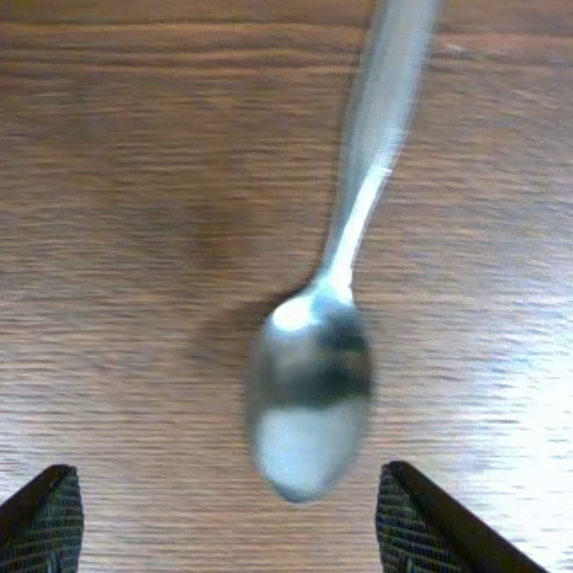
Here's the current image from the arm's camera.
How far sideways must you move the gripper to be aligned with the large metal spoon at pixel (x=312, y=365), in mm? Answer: Right: 17 millimeters.
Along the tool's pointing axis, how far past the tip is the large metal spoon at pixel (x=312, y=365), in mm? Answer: 32 millimeters.
